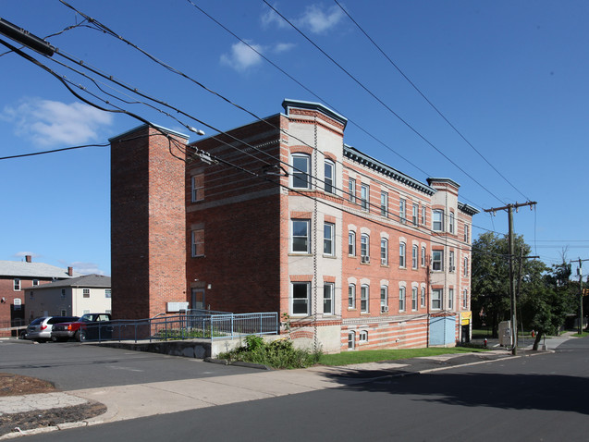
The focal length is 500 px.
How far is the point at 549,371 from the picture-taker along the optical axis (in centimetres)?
2126

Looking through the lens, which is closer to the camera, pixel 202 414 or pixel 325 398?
pixel 202 414

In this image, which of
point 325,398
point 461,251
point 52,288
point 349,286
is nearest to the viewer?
point 325,398

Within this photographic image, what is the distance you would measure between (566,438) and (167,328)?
794 inches

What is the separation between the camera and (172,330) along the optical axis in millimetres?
23760

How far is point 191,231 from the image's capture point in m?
27.9

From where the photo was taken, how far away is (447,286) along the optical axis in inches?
1504

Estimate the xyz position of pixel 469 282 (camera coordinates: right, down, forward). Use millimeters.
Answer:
(15488, 5451, 44245)

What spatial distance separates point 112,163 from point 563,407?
81.7 feet

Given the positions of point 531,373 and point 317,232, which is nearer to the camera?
point 531,373

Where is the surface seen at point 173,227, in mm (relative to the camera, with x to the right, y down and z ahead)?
(-6696, 384, 27538)

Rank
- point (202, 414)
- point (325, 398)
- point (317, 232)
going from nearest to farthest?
point (202, 414) → point (325, 398) → point (317, 232)

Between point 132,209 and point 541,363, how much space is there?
22.9 metres

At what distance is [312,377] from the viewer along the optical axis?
51.4 ft

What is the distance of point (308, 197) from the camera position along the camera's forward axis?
74.0 ft

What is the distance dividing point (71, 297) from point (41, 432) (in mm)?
43456

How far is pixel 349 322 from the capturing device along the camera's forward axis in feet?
92.2

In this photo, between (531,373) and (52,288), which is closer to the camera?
(531,373)

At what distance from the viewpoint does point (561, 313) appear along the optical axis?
1509 inches

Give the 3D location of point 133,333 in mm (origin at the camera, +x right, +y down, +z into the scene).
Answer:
(-8572, 5986, 26531)

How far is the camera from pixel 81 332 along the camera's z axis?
26.3m

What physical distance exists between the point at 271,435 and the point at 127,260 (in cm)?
2092

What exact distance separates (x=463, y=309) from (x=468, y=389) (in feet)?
99.9
